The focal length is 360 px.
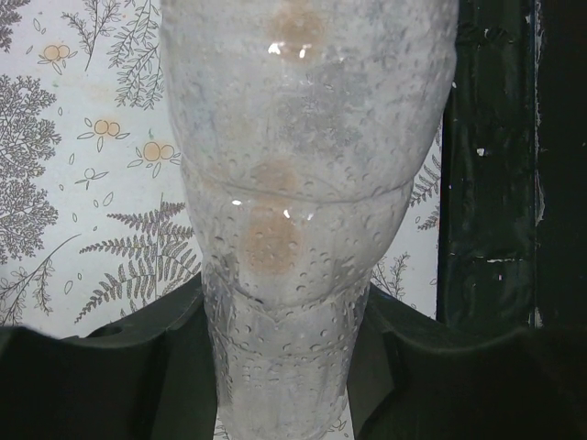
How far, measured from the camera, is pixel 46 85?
0.766 ft

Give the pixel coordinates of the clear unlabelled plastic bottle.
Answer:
[303, 183]

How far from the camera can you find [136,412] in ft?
0.197

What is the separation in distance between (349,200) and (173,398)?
5.5 centimetres

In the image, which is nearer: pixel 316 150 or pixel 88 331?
pixel 316 150

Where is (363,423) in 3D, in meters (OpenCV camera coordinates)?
(0.020, 0.053, 0.094)

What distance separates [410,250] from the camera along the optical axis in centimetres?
24.1

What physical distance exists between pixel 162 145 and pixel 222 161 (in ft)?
0.619

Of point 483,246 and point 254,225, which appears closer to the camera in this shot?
point 254,225

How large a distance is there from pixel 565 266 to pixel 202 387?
267 mm

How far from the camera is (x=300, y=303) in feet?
0.267

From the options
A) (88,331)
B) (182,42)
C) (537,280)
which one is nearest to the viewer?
(182,42)

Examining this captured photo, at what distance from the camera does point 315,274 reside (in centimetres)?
7.7

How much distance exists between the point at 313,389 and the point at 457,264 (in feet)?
0.601

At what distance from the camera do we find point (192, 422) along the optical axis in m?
0.089

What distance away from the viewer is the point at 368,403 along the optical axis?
8.9 centimetres

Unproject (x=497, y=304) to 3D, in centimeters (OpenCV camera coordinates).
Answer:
(14.5, 5.6, 24.5)

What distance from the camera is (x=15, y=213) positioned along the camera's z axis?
22.4cm
